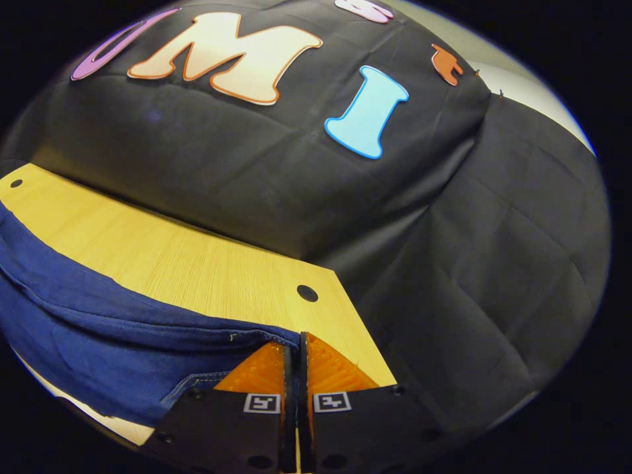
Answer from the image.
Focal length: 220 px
Q1. what is distance between pixel (357, 307) and pixel (260, 88)
(A) 46.8 cm (B) 92.0 cm (C) 23.8 cm (D) 180.9 cm
A1. (B) 92.0 cm

Q2. Please verify whether the lens is less than 140 cm from pixel (445, 155).
(A) Yes (B) No
A2. (A) Yes

Q3. How far is pixel (280, 307) located from pixel (343, 320)?
(A) 15.8 cm (B) 8.3 cm
A3. (A) 15.8 cm

Q4. distance from pixel (373, 188) to pixel (445, 155)?
(A) 22.5 cm (B) 36.1 cm
A4. (B) 36.1 cm

Q5. Where along the depth axis is pixel (357, 307), counting from the camera?
(A) 86.4 cm (B) 180.2 cm (C) 375.8 cm
A5. (A) 86.4 cm

Q6. Which sits in front relative to the camera, pixel (343, 320) or pixel (373, 188)?
(A) pixel (373, 188) (B) pixel (343, 320)
A6. (B) pixel (343, 320)

Q7. Camera-to-pixel (260, 88) range?
(A) 29.8 cm (B) 20.3 cm
A7. (A) 29.8 cm

Q8. For pixel (282, 224) and pixel (280, 307), whose distance to the camera is larger?
(A) pixel (282, 224) (B) pixel (280, 307)
A8. (A) pixel (282, 224)

